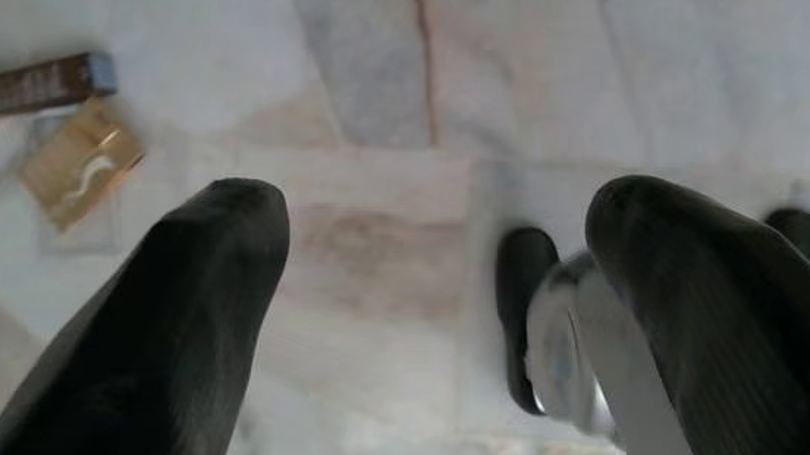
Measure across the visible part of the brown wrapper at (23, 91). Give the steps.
True size: about 5.2 cm
Endpoints: (18, 68), (29, 112)
Size in pixels = sqrt((29 - 18)^2 + (112 - 68)^2) = 45 px
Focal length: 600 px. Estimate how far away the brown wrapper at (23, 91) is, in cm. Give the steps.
Distance from the camera = focal length * true size / size in pixels = 600 * 5.2 / 45 = 69.3 cm
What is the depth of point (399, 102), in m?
0.674
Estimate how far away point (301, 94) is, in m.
0.684
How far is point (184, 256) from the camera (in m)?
0.068
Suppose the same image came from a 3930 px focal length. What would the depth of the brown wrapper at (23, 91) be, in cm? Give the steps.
Distance from the camera = focal length * true size / size in pixels = 3930 * 5.2 / 45 = 454.1 cm
